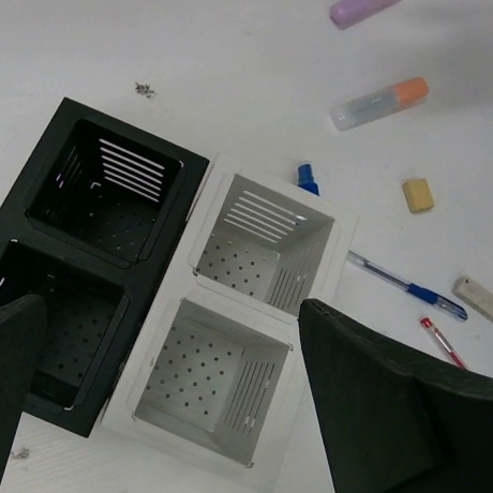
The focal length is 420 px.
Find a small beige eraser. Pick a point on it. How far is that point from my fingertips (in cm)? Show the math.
Where the fingertips would meet: pixel (169, 305), depth ≈ 14.9 cm
Small beige eraser: pixel (417, 191), depth ≈ 43.0 cm
Forward = object depth - fingertip depth = 43.0 - 14.9 = 28.1 cm
Right of the fingertips ≈ 24.6 cm
Down from the fingertips ≈ -8.6 cm
Total distance = sqrt(forward^2 + right^2 + down^2) = sqrt(28.1^2 + 24.6^2 + (-8.6)^2) = 38.3 cm
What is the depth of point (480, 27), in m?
0.510
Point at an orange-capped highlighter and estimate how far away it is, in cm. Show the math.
Position in the image: (400, 95)
Opposite edges: (333, 121), (428, 86)
Span in the image = sqrt((428 - 333)^2 + (121 - 86)^2) = 101 px
Physical span ≈ 11.5 cm
Depth = focal length * physical span / span in the image = 420 * 11.5 / 101 = 47.8 cm
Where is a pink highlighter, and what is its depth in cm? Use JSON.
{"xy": [347, 12], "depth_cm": 48.1}
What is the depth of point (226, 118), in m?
0.433
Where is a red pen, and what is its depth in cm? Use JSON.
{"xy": [427, 323], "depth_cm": 40.4}
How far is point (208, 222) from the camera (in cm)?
26.7
